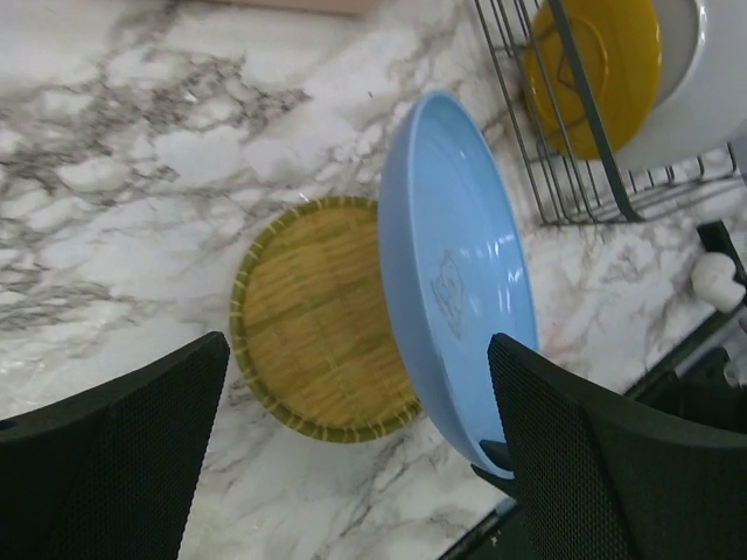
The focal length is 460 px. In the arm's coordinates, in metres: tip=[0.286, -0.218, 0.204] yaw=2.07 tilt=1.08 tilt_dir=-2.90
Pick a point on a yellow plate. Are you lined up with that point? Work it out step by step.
Yellow plate: pixel (615, 32)
Spot straight below the gripper: (256, 347)
Offset right in the image: about 0.232 m
Offset up in the image: about 0.231 m
Image right, in the arm's axes = (cos(yaw), sin(yaw)) = (cos(2.07), sin(2.07)) = (-0.479, 0.878)
Image up, in the arm's axes = (-sin(yaw), cos(yaw)) = (-0.878, -0.479)
Move = offset right * image right + offset up * image up = 0.232 * (-0.479, 0.878) + 0.231 * (-0.878, -0.479) = (-0.314, 0.093) m
New position = tip + move = (0.286, -0.218) + (-0.314, 0.093) = (-0.028, -0.125) m
Distance to move = sqrt((-0.314)^2 + 0.093^2) = 0.327 m
Lined up (within 0.02 m)? 0.327 >= 0.02, so no
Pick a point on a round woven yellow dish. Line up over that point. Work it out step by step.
Round woven yellow dish: pixel (315, 347)
Spot straight below the gripper: (256, 347)
Offset right in the image: about 0.043 m
Offset up in the image: about 0.000 m
Image right, in the arm's axes = (cos(yaw), sin(yaw)) = (cos(2.07), sin(2.07)) = (-0.479, 0.878)
Image up, in the arm's axes = (-sin(yaw), cos(yaw)) = (-0.878, -0.479)
Move = offset right * image right + offset up * image up = 0.043 * (-0.479, 0.878) + 0.000 * (-0.878, -0.479) = (-0.021, 0.038) m
New position = tip + move = (0.286, -0.218) + (-0.021, 0.038) = (0.265, -0.180) m
Distance to move = sqrt((-0.021)^2 + 0.038^2) = 0.043 m
Lined up before the move (within 0.02 m)? 0.043 >= 0.02, so no
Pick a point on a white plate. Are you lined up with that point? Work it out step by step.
White plate: pixel (702, 110)
Spot straight below the gripper: (256, 347)
Offset right in the image: about 0.296 m
Offset up in the image: about 0.176 m
Image right, in the arm's axes = (cos(yaw), sin(yaw)) = (cos(2.07), sin(2.07)) = (-0.479, 0.878)
Image up, in the arm's axes = (-sin(yaw), cos(yaw)) = (-0.878, -0.479)
Move = offset right * image right + offset up * image up = 0.296 * (-0.479, 0.878) + 0.176 * (-0.878, -0.479) = (-0.296, 0.176) m
New position = tip + move = (0.286, -0.218) + (-0.296, 0.176) = (-0.010, -0.042) m
Distance to move = sqrt((-0.296)^2 + 0.176^2) = 0.344 m
Lined up (within 0.02 m)? 0.344 >= 0.02, so no
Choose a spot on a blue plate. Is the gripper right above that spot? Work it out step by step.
Blue plate: pixel (458, 288)
Spot straight below the gripper: (256, 347)
Offset right in the image: about 0.096 m
Offset up in the image: about 0.033 m
Image right, in the arm's axes = (cos(yaw), sin(yaw)) = (cos(2.07), sin(2.07)) = (-0.479, 0.878)
Image up, in the arm's axes = (-sin(yaw), cos(yaw)) = (-0.878, -0.479)
Move = offset right * image right + offset up * image up = 0.096 * (-0.479, 0.878) + 0.033 * (-0.878, -0.479) = (-0.075, 0.068) m
New position = tip + move = (0.286, -0.218) + (-0.075, 0.068) = (0.211, -0.150) m
Distance to move = sqrt((-0.075)^2 + 0.068^2) = 0.101 m
Lined up (within 0.02 m)? 0.101 >= 0.02, so no
